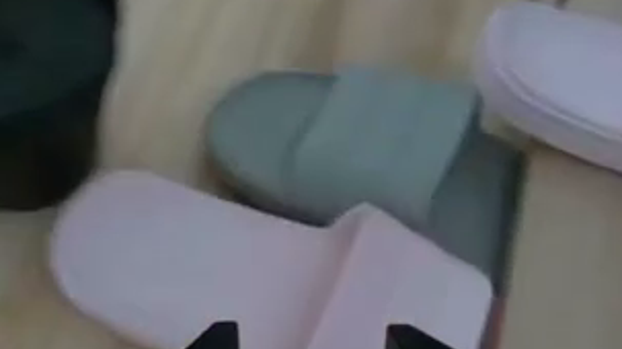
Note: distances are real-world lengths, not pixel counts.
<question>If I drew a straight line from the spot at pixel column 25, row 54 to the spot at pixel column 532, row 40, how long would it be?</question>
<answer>9.9 in</answer>
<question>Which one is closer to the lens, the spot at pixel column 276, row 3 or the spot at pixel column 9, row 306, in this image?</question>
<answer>The spot at pixel column 9, row 306</answer>
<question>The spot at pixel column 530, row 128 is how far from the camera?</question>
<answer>14.0 in</answer>
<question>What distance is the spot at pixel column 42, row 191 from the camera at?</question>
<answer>13.0 in</answer>
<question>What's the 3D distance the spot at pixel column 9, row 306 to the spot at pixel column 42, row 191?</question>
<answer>2.4 in</answer>
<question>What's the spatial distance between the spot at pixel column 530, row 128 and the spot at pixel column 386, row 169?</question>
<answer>3.3 in</answer>
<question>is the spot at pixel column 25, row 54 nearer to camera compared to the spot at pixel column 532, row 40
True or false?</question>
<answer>True</answer>
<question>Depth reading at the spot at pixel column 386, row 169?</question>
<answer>12.9 in</answer>
